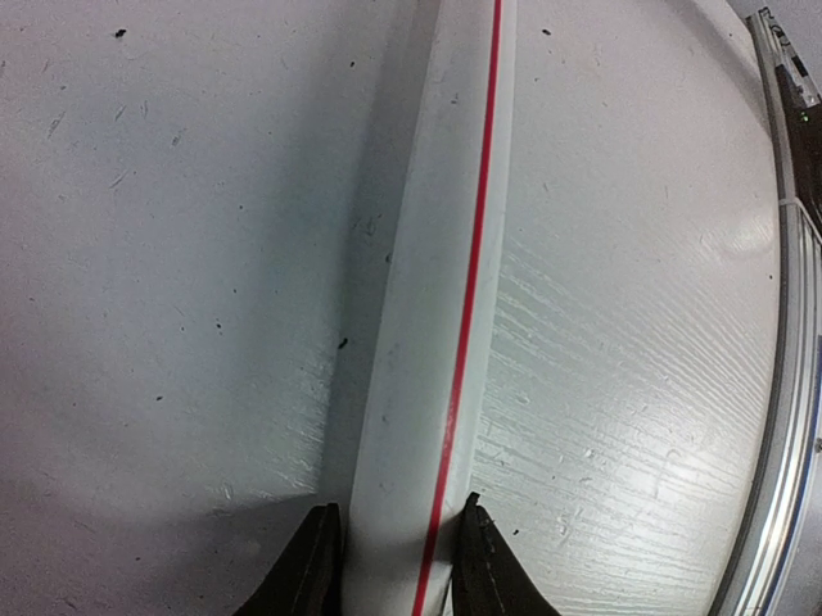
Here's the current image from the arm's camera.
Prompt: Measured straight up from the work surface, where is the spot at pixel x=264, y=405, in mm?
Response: Its height is 0 millimetres.

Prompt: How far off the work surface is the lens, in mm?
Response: It's 100 millimetres up.

